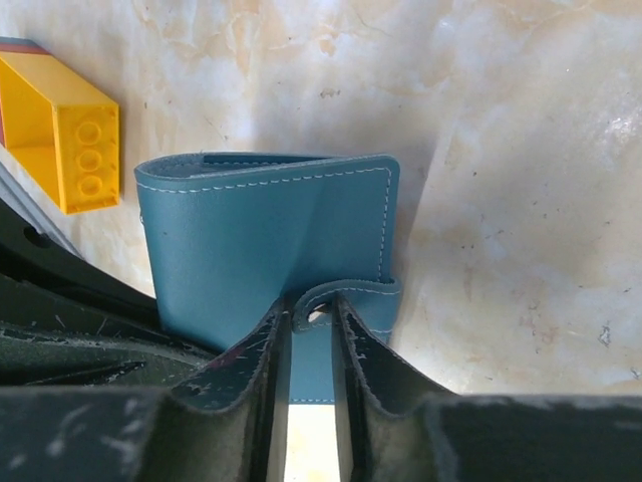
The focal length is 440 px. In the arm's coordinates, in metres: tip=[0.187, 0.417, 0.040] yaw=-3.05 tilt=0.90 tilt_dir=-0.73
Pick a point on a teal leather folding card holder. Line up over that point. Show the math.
Teal leather folding card holder: pixel (269, 225)
Where the gripper would land: (312, 303)
Offset right in the image ~ -0.005 m
Offset up in the image ~ 0.029 m
Image right, in the arm's axes = (cos(yaw), sin(yaw)) = (cos(-3.05), sin(-3.05)) = (-0.996, -0.091)
Image up, in the arm's axes = (-sin(yaw), cos(yaw)) = (0.091, -0.996)
Move = offset right * image right + offset up * image up = -0.005 * (-0.996, -0.091) + 0.029 * (0.091, -0.996) = (0.008, -0.028) m
Target = tip + move = (0.187, 0.417) + (0.008, -0.028) = (0.195, 0.389) m
Length of the move = sqrt(0.008**2 + (-0.028)**2) = 0.029 m
Lined up before the move (within 0.02 m)? 0.029 >= 0.02, so no
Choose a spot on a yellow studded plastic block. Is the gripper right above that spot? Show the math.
Yellow studded plastic block: pixel (59, 114)
Where the gripper would land: (312, 303)
Offset right in the image ~ -0.161 m
Offset up in the image ~ 0.064 m
Image right, in the arm's axes = (cos(yaw), sin(yaw)) = (cos(-3.05), sin(-3.05)) = (-0.996, -0.091)
Image up, in the arm's axes = (-sin(yaw), cos(yaw)) = (0.091, -0.996)
Move = offset right * image right + offset up * image up = -0.161 * (-0.996, -0.091) + 0.064 * (0.091, -0.996) = (0.166, -0.049) m
Target = tip + move = (0.187, 0.417) + (0.166, -0.049) = (0.353, 0.368) m
Length of the move = sqrt(0.166**2 + (-0.049)**2) = 0.173 m
Lined up (within 0.02 m)? 0.173 >= 0.02, so no
